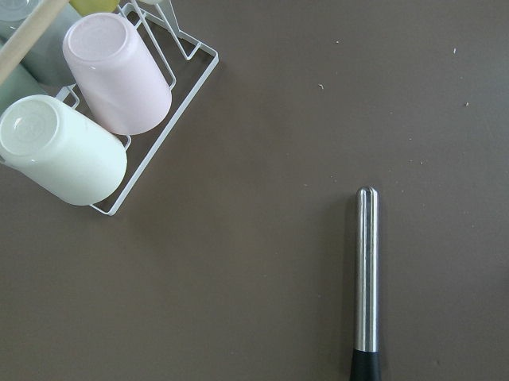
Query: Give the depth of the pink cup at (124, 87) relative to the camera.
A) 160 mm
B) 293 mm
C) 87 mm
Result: B
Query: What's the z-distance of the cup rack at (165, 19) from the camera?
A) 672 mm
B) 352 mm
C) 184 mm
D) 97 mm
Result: B
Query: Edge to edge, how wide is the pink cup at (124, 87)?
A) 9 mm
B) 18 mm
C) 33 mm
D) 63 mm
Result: D
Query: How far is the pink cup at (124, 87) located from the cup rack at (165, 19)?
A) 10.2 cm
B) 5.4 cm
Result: A
